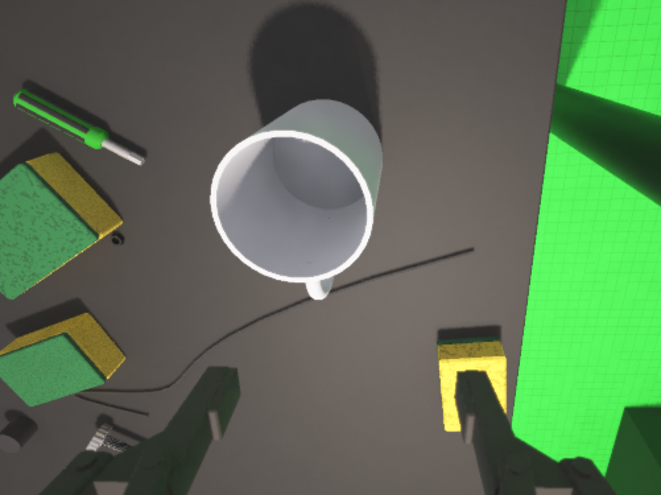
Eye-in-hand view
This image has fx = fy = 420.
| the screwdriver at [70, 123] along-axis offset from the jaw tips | 8.6 inches |
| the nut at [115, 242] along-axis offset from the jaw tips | 9.3 inches |
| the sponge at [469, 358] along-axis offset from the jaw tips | 8.0 inches |
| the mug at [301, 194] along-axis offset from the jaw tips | 8.9 inches |
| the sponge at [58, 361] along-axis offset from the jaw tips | 8.3 inches |
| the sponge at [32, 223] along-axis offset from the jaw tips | 8.0 inches |
